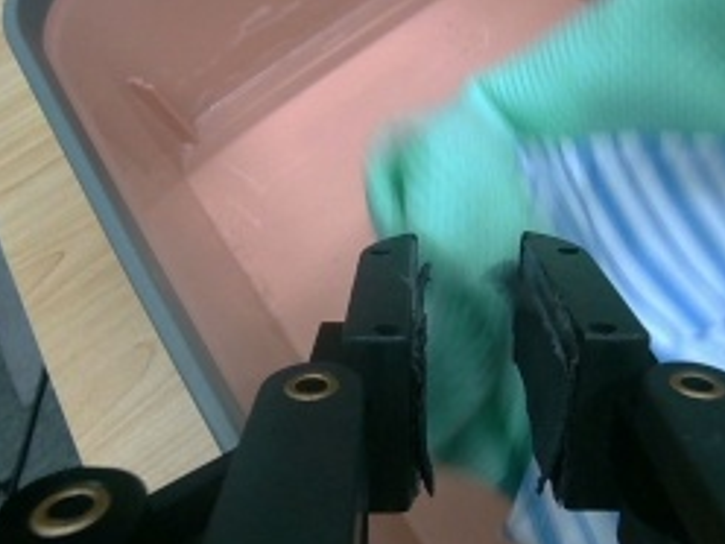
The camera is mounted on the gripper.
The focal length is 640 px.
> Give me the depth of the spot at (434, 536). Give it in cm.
Approximately 18.7 centimeters.
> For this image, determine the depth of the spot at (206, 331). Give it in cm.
The depth is 15.0 centimeters.
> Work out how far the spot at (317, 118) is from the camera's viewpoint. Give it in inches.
It's roughly 10.5 inches from the lens.
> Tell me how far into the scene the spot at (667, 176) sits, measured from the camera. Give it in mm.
Its depth is about 136 millimeters.
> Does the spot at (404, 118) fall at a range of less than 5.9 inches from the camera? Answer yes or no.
No.
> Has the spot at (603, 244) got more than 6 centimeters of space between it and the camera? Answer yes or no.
Yes.
